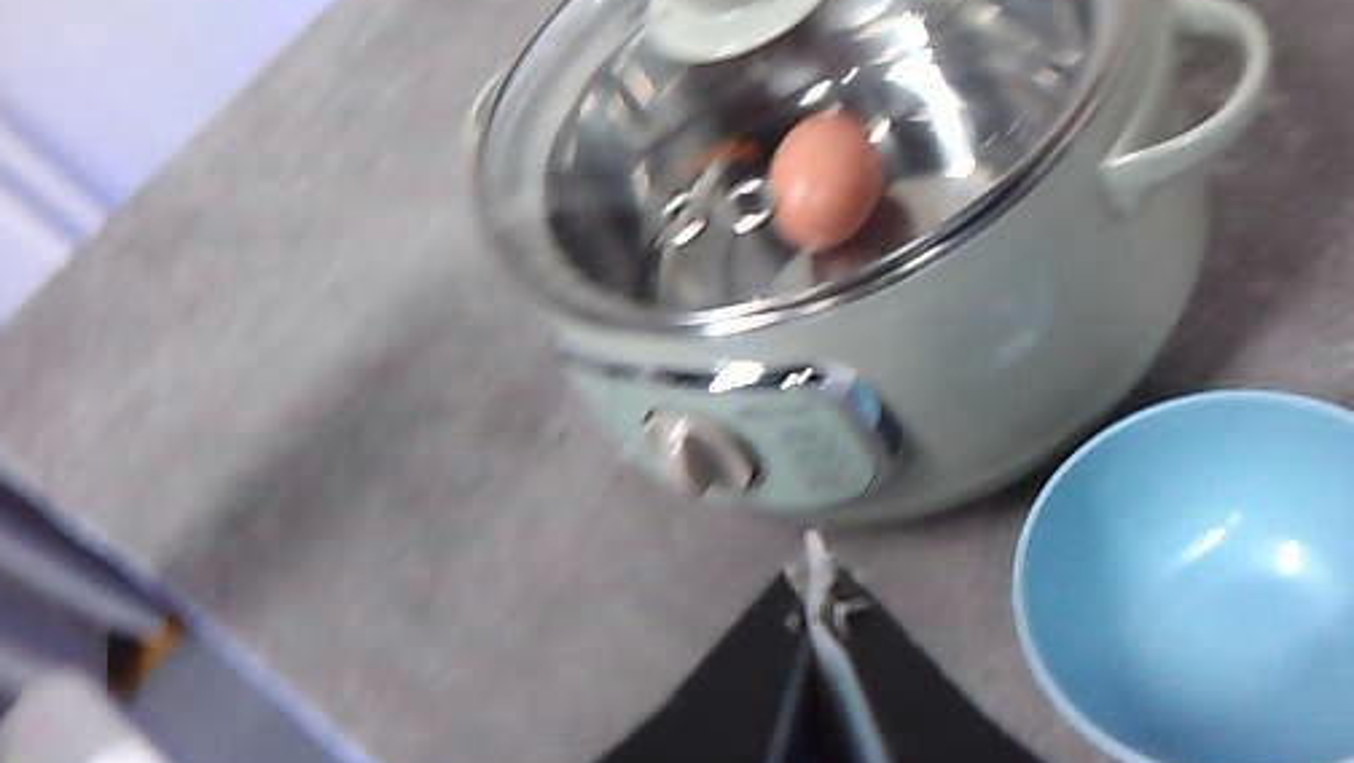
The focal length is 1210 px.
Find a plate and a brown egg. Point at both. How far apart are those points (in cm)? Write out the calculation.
Plate: at (1245, 584), depth ~ 37.6 cm
Brown egg: at (823, 175), depth ~ 44.5 cm
Difference across the image ~ 19.0 cm
Depth difference = 44.5 - 37.6 = 6.9 cm
Distance = sqrt(difference across the image**2 + depth difference**2) = sqrt(19.0**2 + 6.9**2) = 20.2 cm
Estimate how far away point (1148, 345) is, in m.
0.404
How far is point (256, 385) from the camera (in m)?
0.645
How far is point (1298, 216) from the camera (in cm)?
46.1
